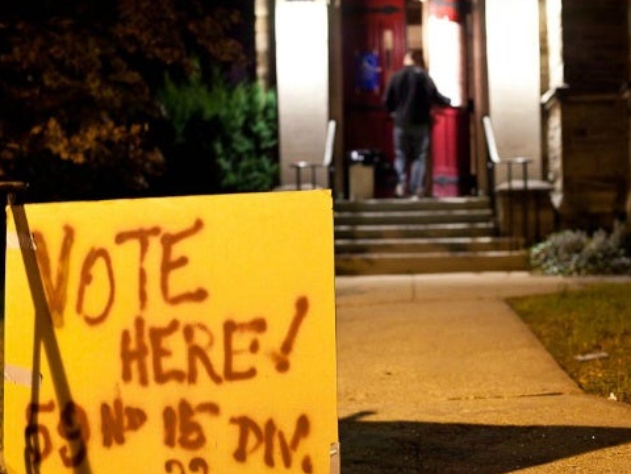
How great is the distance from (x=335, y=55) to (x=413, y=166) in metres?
2.52

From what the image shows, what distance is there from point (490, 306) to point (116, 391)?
5.08m

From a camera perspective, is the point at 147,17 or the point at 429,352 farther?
the point at 147,17

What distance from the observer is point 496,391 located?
543 cm

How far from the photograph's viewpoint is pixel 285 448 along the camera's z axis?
11.5 ft

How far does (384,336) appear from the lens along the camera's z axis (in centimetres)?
710

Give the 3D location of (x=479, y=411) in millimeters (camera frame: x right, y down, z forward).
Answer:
(958, 1019, 5007)

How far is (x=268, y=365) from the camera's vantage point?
353 cm

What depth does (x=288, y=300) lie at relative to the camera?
352 centimetres

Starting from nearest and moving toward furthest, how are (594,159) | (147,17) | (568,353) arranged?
1. (568,353)
2. (147,17)
3. (594,159)

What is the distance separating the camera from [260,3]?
48.9ft

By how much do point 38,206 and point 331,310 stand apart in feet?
4.95

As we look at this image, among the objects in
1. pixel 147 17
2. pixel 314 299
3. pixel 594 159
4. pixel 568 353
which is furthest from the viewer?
pixel 594 159

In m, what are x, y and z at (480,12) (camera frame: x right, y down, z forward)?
(2.78, -3.77, 14.47)

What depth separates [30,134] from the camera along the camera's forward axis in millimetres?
10471

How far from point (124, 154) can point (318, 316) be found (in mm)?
8424

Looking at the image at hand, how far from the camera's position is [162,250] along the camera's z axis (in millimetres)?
3745

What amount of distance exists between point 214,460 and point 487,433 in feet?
5.25

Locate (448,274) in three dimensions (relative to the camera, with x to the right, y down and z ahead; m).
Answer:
(1.82, 0.51, 11.70)

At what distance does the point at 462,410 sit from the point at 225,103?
32.3 feet

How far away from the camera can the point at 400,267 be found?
11.9 metres

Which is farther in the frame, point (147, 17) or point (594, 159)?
point (594, 159)

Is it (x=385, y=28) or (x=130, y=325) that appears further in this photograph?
(x=385, y=28)
